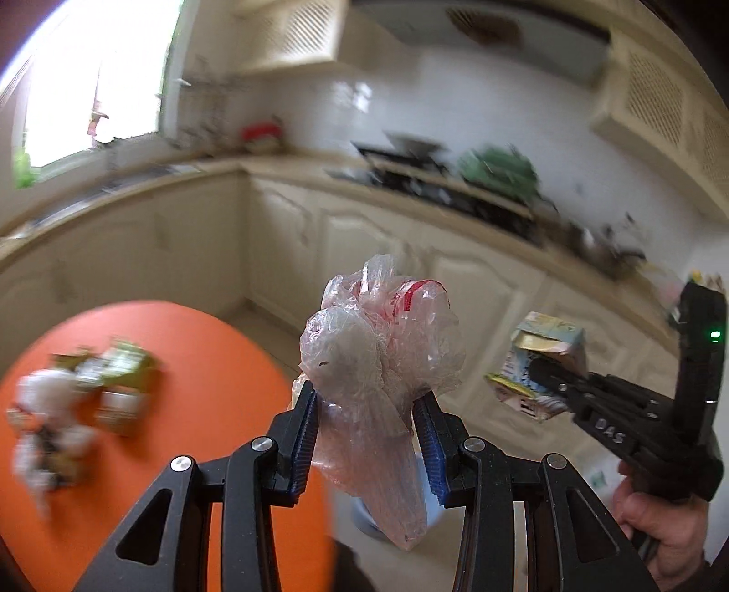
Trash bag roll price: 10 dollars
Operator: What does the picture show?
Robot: A black gripper holds a crumpled clear plastic bag in a kitchen with cream cabinets, while a hand-held gripper on the right holds a crumpled carton-like item.
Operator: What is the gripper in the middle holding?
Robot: A crumpled clear plastic bag.
Operator: Depth of the surface at (x=237, y=294) minus depth of the crumpled plastic bag at (x=381, y=360)? No need to be exact. Write numbers in words.
Robot: one thousand eighty-three millimetres
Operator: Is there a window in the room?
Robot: Yes, at the upper left.
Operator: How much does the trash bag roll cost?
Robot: The trash bag roll costs 10 dollars.
Operator: what depth is the surface at (x=607, y=222) at
No need to be exact. Write numbers in words.
Robot: eight hundred twenty-one millimetres
Operator: The orange table at (x=205, y=364): less than 800 millimetres from camera? Answer yes or no.
Robot: yes
Operator: Nearer to camera: the surface at (x=274, y=111), or the surface at (x=380, y=446)?
Robot: the surface at (x=380, y=446)
